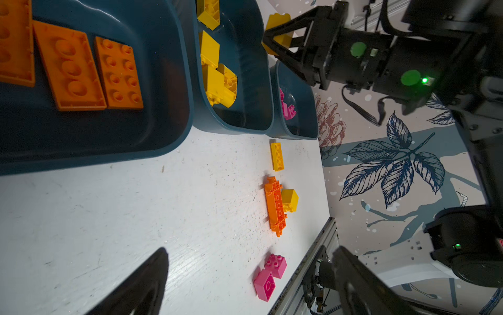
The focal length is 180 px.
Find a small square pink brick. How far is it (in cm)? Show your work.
Location: (275, 265)
Endpoints: (266, 260), (284, 270)
Size in pixels = √((284 - 266)² + (270 - 260)²) = 21 px
True size ≈ 3.9 cm
Distance from the camera = focal length × true size / size in pixels = 180 × 3.9 / 21 = 33.4 cm
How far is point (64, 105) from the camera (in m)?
0.145
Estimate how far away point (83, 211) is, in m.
0.156
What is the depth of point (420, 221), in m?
0.612
